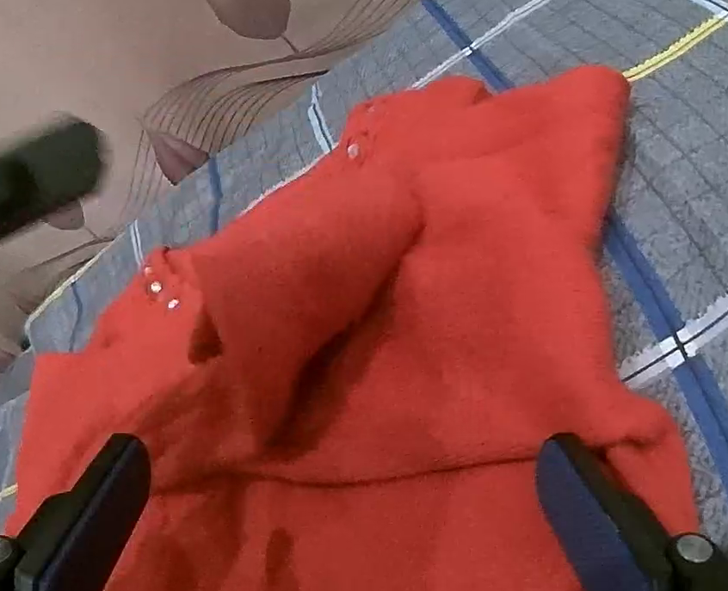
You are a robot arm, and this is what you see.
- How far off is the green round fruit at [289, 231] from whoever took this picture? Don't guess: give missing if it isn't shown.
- missing
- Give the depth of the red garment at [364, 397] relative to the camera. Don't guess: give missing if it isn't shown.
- 157 millimeters.
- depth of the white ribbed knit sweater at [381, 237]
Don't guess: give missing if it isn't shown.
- missing
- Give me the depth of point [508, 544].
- 112 millimeters.
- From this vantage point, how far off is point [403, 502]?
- 136 millimeters.
